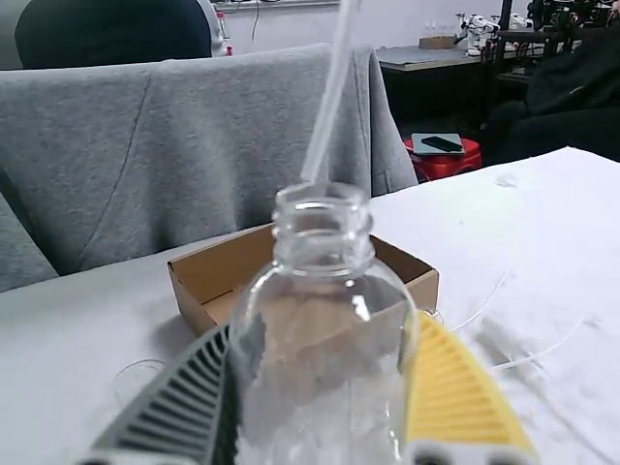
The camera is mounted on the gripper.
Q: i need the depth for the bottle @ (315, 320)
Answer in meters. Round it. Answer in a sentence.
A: Along the camera's viewing axis, the bottle @ (315, 320) is 0.12m out.
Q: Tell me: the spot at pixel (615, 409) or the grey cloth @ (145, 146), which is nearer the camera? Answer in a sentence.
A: Comparing the spot at pixel (615, 409) with the grey cloth @ (145, 146), the nearer to the camera is the spot at pixel (615, 409).
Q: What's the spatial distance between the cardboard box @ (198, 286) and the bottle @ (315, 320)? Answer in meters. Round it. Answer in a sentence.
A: Going straight from the cardboard box @ (198, 286) to the bottle @ (315, 320) covers 0.28m.
